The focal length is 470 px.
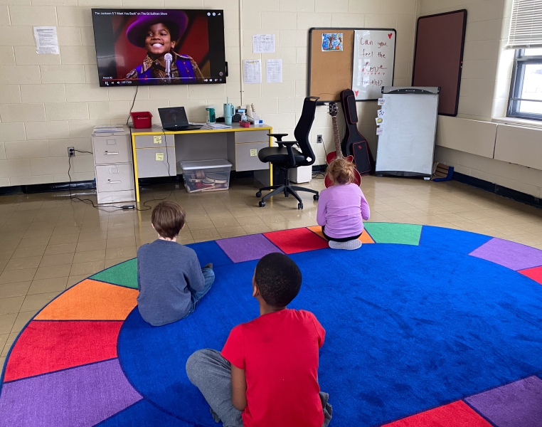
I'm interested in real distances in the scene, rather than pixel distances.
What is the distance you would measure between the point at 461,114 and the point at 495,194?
1122mm

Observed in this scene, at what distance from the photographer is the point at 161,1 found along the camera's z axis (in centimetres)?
538

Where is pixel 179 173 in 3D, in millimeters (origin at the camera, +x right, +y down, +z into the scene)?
(-1150, -505, 5945)

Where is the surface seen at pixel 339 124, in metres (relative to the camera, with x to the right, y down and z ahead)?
(0.93, -1.21, 6.43)

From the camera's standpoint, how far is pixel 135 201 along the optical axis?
5215mm

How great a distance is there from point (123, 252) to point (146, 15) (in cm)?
297

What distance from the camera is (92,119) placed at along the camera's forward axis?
5.46 meters

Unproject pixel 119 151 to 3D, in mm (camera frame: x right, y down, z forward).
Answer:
(-1610, -660, 5012)

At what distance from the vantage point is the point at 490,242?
3842 mm

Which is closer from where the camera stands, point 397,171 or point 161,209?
point 161,209

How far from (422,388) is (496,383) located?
350mm

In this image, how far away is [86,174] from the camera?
221 inches

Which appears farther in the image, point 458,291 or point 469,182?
point 469,182

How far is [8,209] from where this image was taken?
4.95 meters

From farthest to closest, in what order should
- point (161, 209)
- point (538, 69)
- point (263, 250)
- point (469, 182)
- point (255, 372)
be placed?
1. point (469, 182)
2. point (538, 69)
3. point (263, 250)
4. point (161, 209)
5. point (255, 372)

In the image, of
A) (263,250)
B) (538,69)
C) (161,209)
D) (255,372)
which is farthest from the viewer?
(538,69)

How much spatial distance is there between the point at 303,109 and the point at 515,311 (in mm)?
3049

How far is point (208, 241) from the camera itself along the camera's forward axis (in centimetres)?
394

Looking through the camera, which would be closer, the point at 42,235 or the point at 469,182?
the point at 42,235

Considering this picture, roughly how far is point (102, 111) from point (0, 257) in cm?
236

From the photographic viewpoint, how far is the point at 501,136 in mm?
5117

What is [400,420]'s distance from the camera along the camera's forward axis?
1932 mm

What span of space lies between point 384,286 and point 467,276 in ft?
2.06
